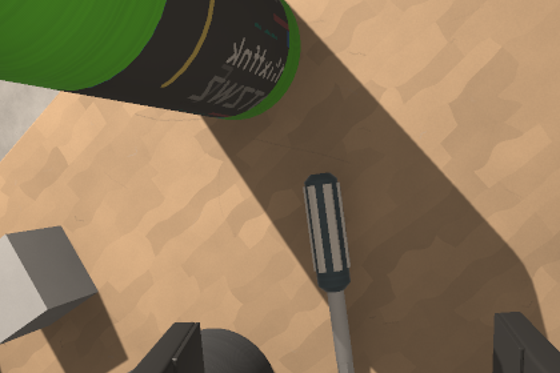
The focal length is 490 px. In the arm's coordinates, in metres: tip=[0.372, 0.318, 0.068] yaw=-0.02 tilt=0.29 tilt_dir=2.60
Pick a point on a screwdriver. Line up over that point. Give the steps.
Screwdriver: at (331, 259)
Going straight down, the gripper lands at: (379, 299)
Error right in the image ≈ -0.018 m
Error up in the image ≈ 0.022 m
Image right, in the arm's axes = (cos(yaw), sin(yaw)) = (cos(-0.02), sin(-0.02)) = (1.000, -0.020)
Image up, in the arm's axes = (-sin(yaw), cos(yaw)) = (0.020, 1.000)
Move = error right * image right + error up * image up = -0.018 * (1.000, -0.020) + 0.022 * (0.020, 1.000) = (-0.018, 0.022) m
Goal = tip + move = (0.372, 0.318) + (-0.018, 0.022) = (0.354, 0.340) m
Distance to move = sqrt((-0.018)^2 + 0.022^2) = 0.028 m
Lined up before the move (within 0.02 m)? 0.028 >= 0.02, so no
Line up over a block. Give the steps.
Block: at (26, 283)
Going straight down, the gripper lands at: (379, 299)
Error right in the image ≈ -0.167 m
Error up in the image ≈ 0.011 m
Image right, in the arm's axes = (cos(yaw), sin(yaw)) = (cos(-0.02), sin(-0.02)) = (1.000, -0.020)
Image up, in the arm's axes = (-sin(yaw), cos(yaw)) = (0.020, 1.000)
Move = error right * image right + error up * image up = -0.167 * (1.000, -0.020) + 0.011 * (0.020, 1.000) = (-0.167, 0.014) m
Goal = tip + move = (0.372, 0.318) + (-0.167, 0.014) = (0.205, 0.332) m
Distance to move = sqrt((-0.167)^2 + 0.014^2) = 0.168 m
Lined up before the move (within 0.02 m)? 0.168 >= 0.02, so no
